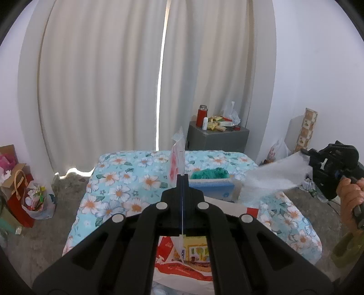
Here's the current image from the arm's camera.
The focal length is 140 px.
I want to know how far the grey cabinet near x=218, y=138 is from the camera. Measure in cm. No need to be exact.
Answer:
Approximately 110cm.
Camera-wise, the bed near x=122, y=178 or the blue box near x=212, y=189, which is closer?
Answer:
The blue box.
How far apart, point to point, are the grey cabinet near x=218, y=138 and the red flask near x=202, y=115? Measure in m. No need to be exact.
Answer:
Approximately 0.24m.
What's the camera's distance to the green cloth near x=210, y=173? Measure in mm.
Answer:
Approximately 370mm.
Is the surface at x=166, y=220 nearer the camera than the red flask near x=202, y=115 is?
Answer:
Yes.
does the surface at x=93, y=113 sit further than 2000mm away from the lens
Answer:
No.
